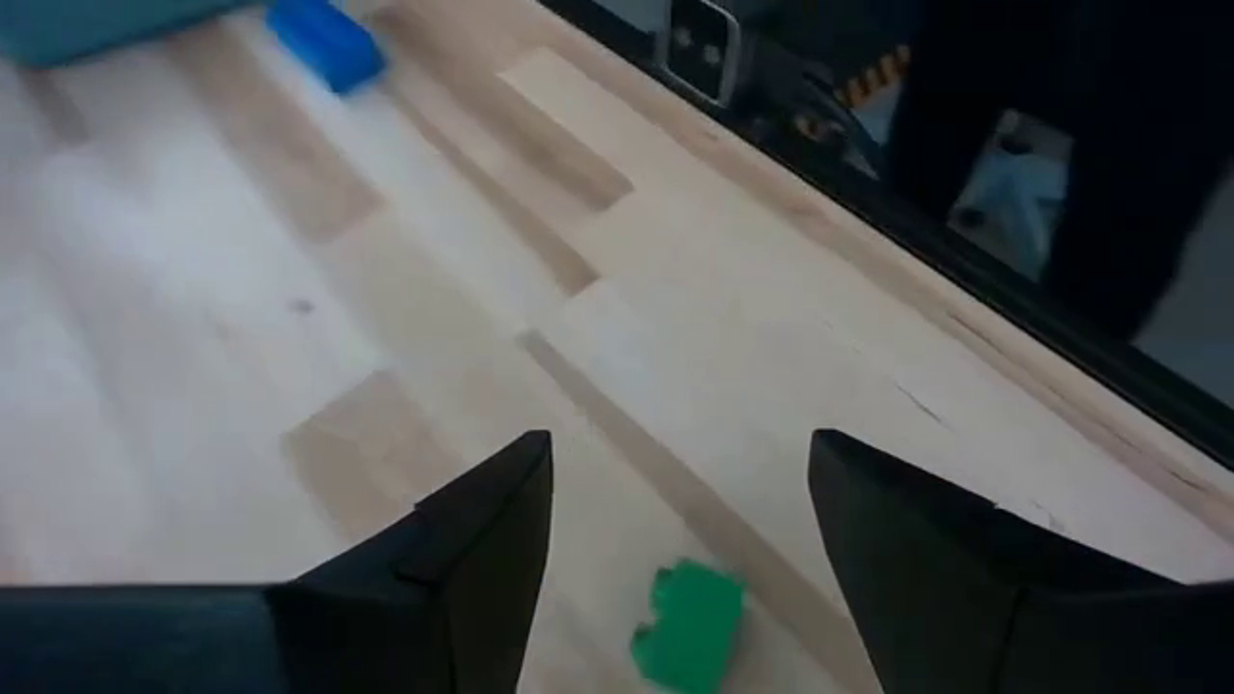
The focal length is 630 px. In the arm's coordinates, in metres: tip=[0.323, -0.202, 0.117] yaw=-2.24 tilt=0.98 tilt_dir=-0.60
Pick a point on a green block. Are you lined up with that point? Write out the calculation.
Green block: at (689, 623)
Going straight down, the gripper lands at: (692, 584)
Offset right in the image ≈ -0.001 m
Offset up in the image ≈ -0.010 m
Image right, in the arm's axes = (cos(yaw), sin(yaw)) = (cos(-2.24), sin(-2.24)) = (-0.620, -0.784)
Image up, in the arm's axes = (-sin(yaw), cos(yaw)) = (0.784, -0.620)
Move = offset right × image right + offset up × image up = -0.001 × (-0.620, -0.784) + (-0.010) × (0.784, -0.620) = (-0.007, 0.007) m
New position = tip + move = (0.323, -0.202) + (-0.007, 0.007) = (0.316, -0.195) m
Length of the move = √((-0.007)² + 0.007²) = 0.010 m
Lined up (within 0.02 m)? 0.010 < 0.02, so yes
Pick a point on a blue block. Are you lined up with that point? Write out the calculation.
Blue block: at (324, 45)
Going straight down, the gripper lands at: (692, 584)
Offset right in the image ≈ -0.171 m
Offset up in the image ≈ 0.271 m
Image right, in the arm's axes = (cos(yaw), sin(yaw)) = (cos(-2.24), sin(-2.24)) = (-0.620, -0.784)
Image up, in the arm's axes = (-sin(yaw), cos(yaw)) = (0.784, -0.620)
Move = offset right × image right + offset up × image up = -0.171 × (-0.620, -0.784) + 0.271 × (0.784, -0.620) = (0.318, -0.034) m
New position = tip + move = (0.323, -0.202) + (0.318, -0.034) = (0.641, -0.236) m
Length of the move = √(0.318² + (-0.034)²) = 0.320 m
Lined up (within 0.02 m)? 0.320 ≥ 0.02, so no
